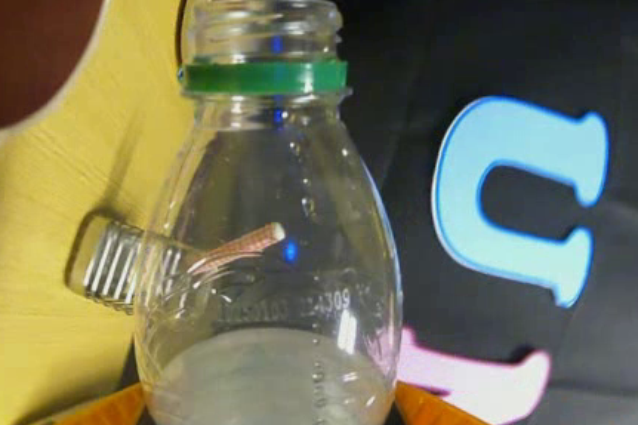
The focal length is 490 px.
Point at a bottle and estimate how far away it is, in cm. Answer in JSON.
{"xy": [268, 296], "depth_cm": 8.8}
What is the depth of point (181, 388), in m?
0.093
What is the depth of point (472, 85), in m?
0.706
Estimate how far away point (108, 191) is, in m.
0.382
